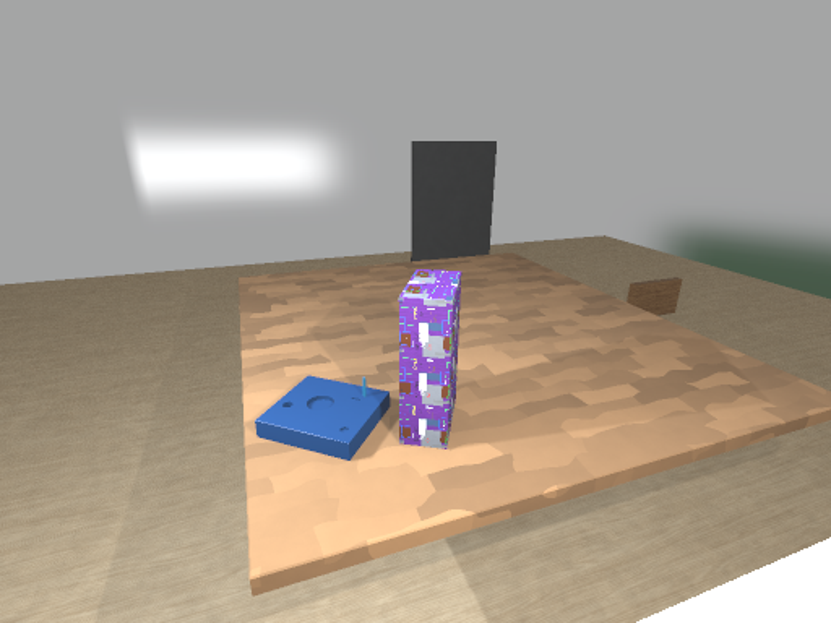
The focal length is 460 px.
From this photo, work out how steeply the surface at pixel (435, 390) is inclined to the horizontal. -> approximately 90°
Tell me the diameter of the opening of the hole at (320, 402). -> approximately 0.046 metres
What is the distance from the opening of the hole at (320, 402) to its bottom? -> approximately 0.008 metres
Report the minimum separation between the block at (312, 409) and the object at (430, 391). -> approximately 0.039 metres
